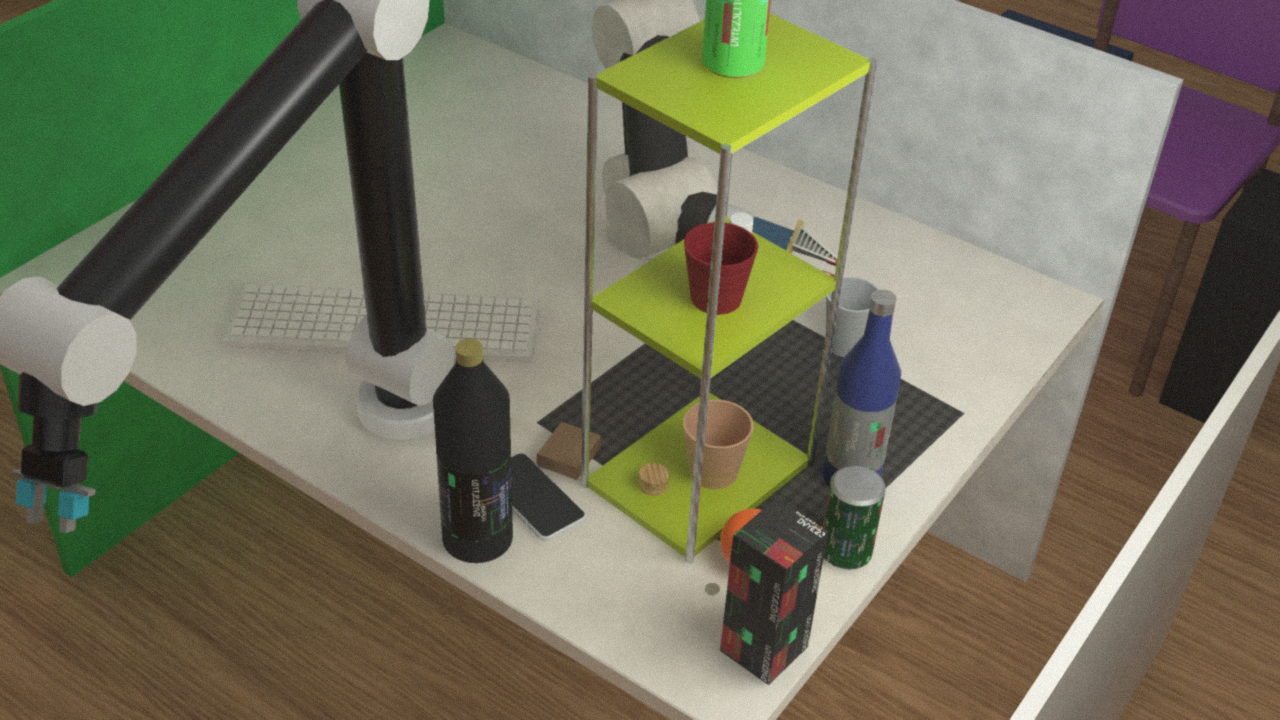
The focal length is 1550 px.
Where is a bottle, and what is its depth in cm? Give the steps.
Position in the image: (865, 395)
Opposite edges: (837, 384), (897, 394)
Apparent size = sqrt((897 - 837)^2 + (394 - 384)^2) = 61 px
True size ≈ 7.3 cm
Distance from the camera = focal length * true size / apparent size = 1550 * 7.3 / 61 = 185.5 cm
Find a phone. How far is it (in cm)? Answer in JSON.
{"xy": [541, 500], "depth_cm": 196.7}
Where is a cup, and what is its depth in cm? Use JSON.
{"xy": [850, 313], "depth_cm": 214.5}
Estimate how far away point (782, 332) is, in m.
2.248
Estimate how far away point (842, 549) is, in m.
1.883
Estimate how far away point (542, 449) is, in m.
2.016
